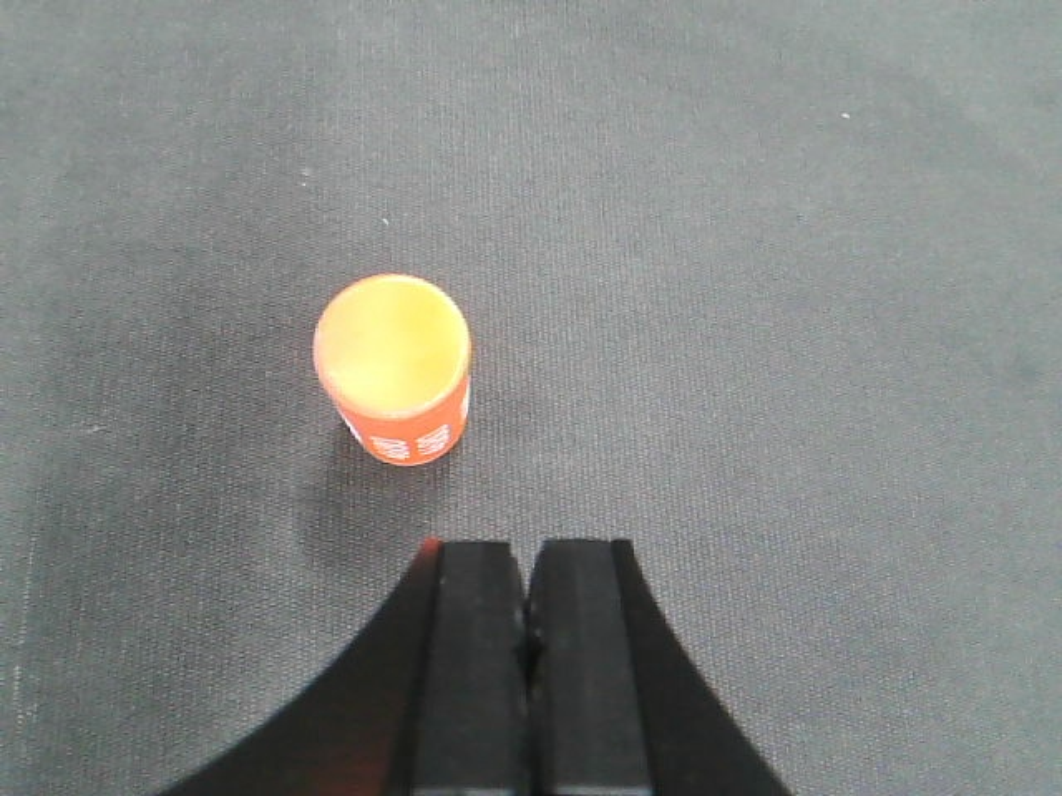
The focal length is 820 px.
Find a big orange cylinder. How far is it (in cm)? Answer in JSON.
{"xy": [392, 344], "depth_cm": 23.9}
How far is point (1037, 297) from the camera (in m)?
0.332
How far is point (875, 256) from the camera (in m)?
0.338
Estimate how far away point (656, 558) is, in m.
0.302
